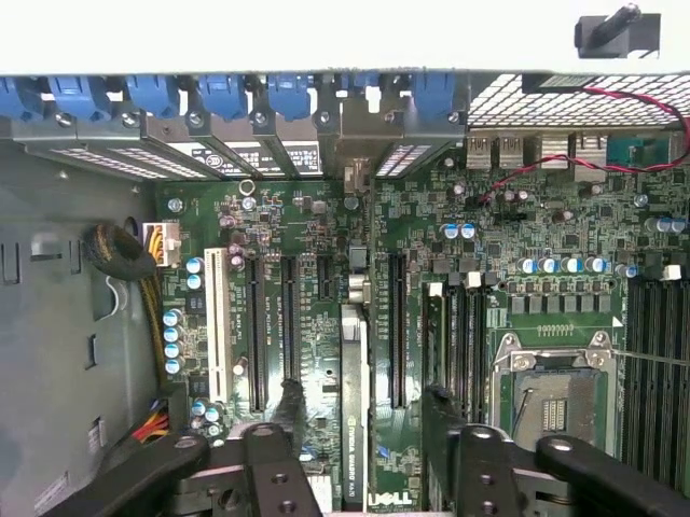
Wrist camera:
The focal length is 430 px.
Does pixel <439, 27> appear closer to the camera than pixel <560, 164> in this picture? Answer yes or no. yes
Compute the depth of pixel <681, 301> in camera coordinates. Report lengths in centimeters. 25
how far between pixel <277, 192> and pixel <681, 301>
Report lengths in centimeters. 25
Which one is deeper in the image, pixel <41, 460> or pixel <312, 448>? pixel <312, 448>
Estimate, in the real 3D scene, the distance from pixel <180, 214> to pixel <41, 460>. Report lengths in centimeters. 13
Compute the norm of the vector from pixel <312, 448> to pixel <439, 27>. Report lengths in centimeters. 23
Please report the distance between the lens and pixel <277, 192>. Report lengths in centimeters. 24
